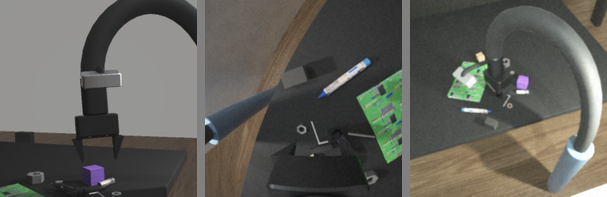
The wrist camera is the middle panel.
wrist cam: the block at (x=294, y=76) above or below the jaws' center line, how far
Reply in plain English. The vertical component of the block at (x=294, y=76)'s offset from the gripper axis, in the wrist image, is 90 millimetres up.
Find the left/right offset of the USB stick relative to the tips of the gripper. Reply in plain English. Relative to the jaws, the side-to-side position of the USB stick is 8 millimetres to the right.
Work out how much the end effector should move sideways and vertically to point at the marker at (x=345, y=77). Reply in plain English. The alignment correction needed for the marker at (x=345, y=77) in the end effector's frame is 50 millimetres to the right and 86 millimetres up.
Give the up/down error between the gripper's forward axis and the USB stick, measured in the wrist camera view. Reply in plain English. On the wrist cam picture, the USB stick is away from where the fingers aim, vertically, by 66 millimetres down.
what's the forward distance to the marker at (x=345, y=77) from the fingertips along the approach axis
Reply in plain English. Ignoring sideways offset, the marker at (x=345, y=77) is ahead of the fingertips along the gripper's pointing direction by 75 millimetres.
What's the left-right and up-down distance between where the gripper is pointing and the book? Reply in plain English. The alignment correction needed for the book in the end effector's frame is 164 millimetres to the right and 18 millimetres up.
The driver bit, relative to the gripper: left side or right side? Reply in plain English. To line up with the driver bit, the gripper must shift right.
